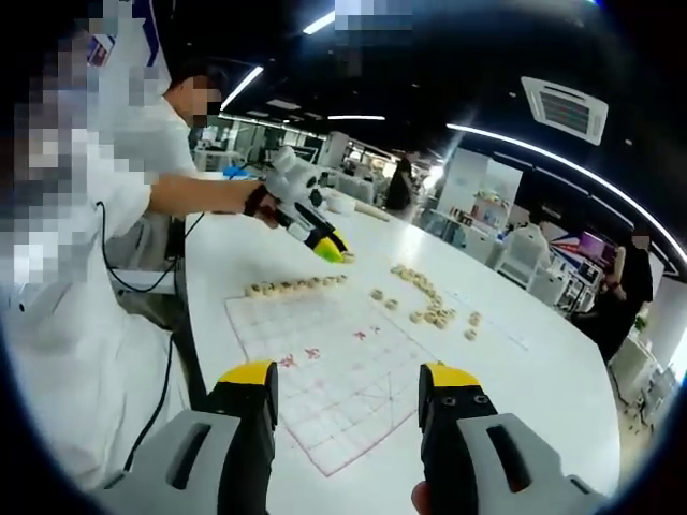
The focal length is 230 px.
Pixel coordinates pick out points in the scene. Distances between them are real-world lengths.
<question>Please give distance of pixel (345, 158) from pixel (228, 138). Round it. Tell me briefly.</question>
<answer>Around 299 centimetres.</answer>
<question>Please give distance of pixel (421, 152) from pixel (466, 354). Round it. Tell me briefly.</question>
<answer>Around 519 centimetres.</answer>
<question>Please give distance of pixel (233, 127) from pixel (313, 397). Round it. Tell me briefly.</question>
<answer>Around 612 centimetres.</answer>
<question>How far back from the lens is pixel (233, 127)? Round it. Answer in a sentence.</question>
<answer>Its depth is about 440 centimetres.</answer>
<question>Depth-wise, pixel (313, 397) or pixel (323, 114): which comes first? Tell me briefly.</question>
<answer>Pixel (313, 397), by the look of it.</answer>
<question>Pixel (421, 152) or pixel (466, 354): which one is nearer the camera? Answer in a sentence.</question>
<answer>It's pixel (466, 354).</answer>
